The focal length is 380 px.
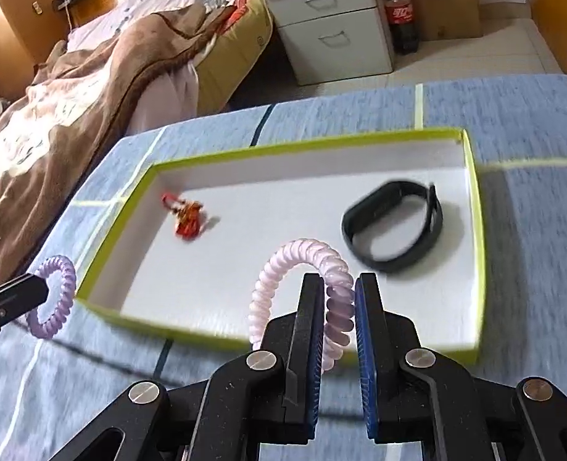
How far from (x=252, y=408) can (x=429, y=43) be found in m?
1.595

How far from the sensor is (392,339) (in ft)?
0.278

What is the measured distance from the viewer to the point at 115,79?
77.4 cm

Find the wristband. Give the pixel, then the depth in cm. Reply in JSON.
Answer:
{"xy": [394, 223], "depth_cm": 23.4}

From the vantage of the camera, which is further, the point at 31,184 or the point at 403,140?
the point at 31,184

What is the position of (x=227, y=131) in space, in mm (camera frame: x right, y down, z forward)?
(-60, -102, 386)

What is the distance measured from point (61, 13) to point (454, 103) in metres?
2.475

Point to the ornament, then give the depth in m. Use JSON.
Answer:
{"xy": [187, 217], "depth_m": 0.298}

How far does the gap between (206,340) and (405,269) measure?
0.403ft

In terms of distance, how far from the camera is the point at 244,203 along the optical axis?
0.302 meters

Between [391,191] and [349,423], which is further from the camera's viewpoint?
[391,191]

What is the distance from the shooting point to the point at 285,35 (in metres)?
1.259

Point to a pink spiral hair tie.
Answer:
(292, 258)

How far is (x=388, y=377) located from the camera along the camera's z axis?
0.072 metres

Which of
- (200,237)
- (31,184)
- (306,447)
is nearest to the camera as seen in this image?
(306,447)

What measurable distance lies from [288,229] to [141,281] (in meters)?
0.128

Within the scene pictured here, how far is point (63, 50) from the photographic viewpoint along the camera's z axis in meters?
1.803

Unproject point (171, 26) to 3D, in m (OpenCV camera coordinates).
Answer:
(-0.398, -0.663, 1.103)

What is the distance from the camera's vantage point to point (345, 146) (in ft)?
0.863

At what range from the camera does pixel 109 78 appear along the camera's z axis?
2.721 ft
